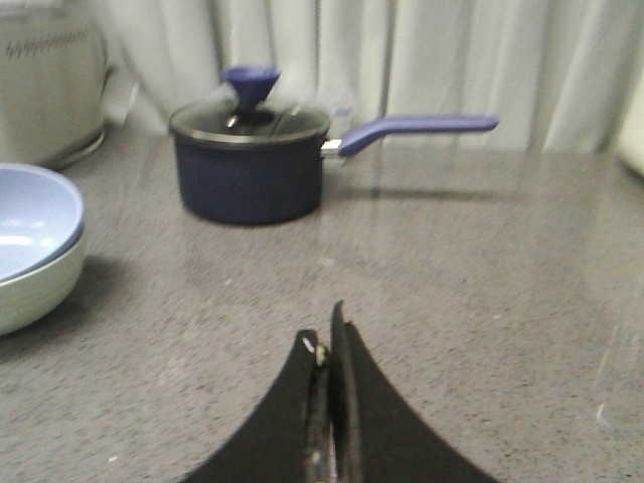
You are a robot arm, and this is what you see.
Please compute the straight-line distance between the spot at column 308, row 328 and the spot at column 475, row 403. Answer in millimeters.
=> About 122 mm apart.
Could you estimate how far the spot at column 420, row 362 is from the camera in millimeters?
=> The spot at column 420, row 362 sits about 317 mm away.
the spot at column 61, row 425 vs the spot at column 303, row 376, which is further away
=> I'd go with the spot at column 61, row 425.
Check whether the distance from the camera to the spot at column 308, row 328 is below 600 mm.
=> Yep.
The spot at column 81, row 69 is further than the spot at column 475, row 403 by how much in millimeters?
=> It's 358 mm farther away.
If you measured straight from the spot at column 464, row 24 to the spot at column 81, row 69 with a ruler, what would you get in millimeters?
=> 508 mm or so.
